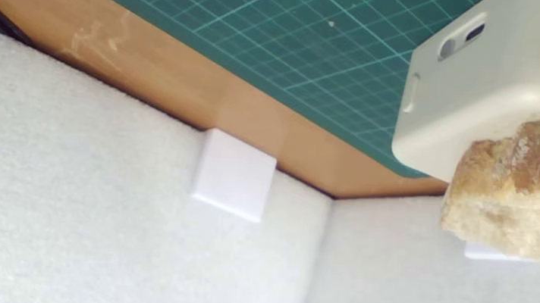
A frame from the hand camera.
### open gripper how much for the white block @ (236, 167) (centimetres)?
About 7.8 cm.

